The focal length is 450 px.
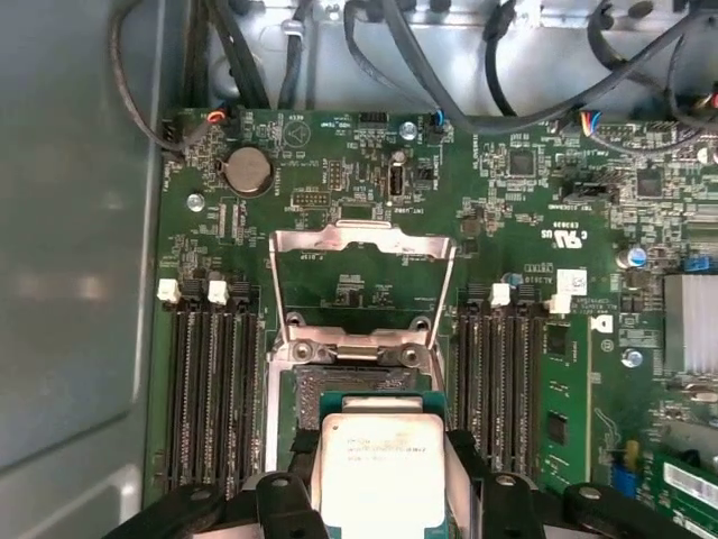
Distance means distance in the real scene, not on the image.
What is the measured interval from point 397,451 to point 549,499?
5.6 cm

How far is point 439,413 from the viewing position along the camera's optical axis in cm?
16.0

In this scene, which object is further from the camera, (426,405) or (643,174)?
(643,174)

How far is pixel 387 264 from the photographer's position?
197 mm

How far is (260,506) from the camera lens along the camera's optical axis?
9.8cm

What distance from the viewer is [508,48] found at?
0.218 metres

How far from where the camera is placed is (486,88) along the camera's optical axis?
0.216 meters

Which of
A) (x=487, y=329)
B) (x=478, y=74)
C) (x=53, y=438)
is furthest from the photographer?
(x=478, y=74)

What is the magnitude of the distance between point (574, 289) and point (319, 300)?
113 mm

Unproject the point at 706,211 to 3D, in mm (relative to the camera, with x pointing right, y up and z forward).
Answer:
(158, 28, 198)

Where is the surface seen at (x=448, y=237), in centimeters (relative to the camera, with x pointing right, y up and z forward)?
(4.0, 1.6, 19.5)

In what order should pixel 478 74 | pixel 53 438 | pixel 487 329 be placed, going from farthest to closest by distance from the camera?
pixel 478 74, pixel 487 329, pixel 53 438

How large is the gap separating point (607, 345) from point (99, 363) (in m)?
0.207

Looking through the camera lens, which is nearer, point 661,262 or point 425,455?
point 425,455

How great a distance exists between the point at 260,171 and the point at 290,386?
0.310ft

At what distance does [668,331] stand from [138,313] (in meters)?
0.228

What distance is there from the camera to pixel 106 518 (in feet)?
0.561

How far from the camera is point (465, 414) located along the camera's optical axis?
0.191 metres

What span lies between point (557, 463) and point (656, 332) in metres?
0.076

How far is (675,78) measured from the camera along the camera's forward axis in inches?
8.25

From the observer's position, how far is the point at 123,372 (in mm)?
177

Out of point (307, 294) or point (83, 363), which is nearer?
point (83, 363)

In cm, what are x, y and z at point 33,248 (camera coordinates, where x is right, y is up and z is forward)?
(-9.3, 0.7, 12.7)
